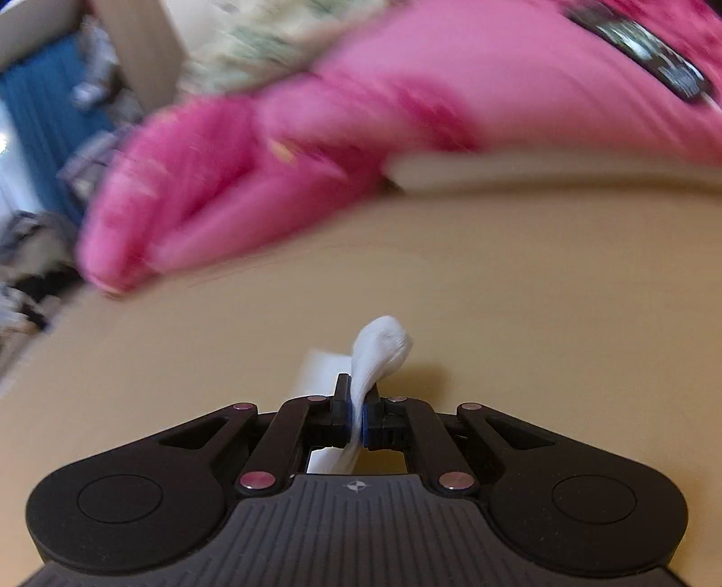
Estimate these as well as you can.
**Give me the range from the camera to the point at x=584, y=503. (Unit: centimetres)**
4.5 centimetres

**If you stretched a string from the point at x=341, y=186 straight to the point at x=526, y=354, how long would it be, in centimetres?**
36.3 centimetres

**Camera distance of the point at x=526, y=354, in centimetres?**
16.5 centimetres

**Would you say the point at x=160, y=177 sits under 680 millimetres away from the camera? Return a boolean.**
True

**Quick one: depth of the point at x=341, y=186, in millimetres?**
451 millimetres

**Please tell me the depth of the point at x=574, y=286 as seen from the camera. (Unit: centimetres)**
18.5 centimetres

